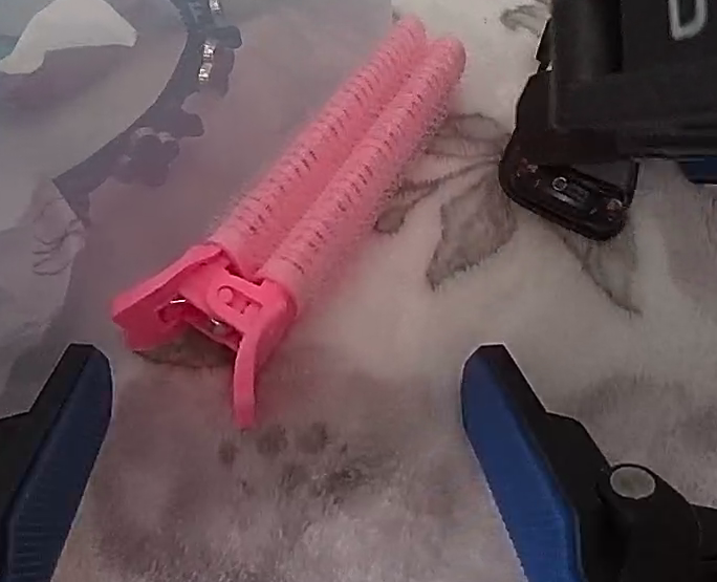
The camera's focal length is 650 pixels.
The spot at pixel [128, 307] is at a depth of 4.5 inches.
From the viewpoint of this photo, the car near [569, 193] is 5.3 inches away.
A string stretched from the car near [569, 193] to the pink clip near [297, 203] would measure 2.4 inches.
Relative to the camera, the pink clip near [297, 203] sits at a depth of 4.7 inches.
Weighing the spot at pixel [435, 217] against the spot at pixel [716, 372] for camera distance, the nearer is the spot at pixel [716, 372].
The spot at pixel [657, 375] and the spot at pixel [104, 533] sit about 4.4 inches from each other.
